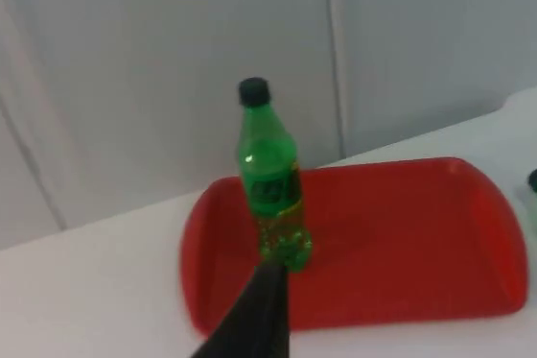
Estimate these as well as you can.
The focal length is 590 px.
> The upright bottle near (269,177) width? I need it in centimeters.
5.9 cm
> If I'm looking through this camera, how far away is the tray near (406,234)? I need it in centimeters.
69.8 cm
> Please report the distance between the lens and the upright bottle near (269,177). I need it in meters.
0.575 m
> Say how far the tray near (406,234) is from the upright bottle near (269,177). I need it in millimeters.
211 mm
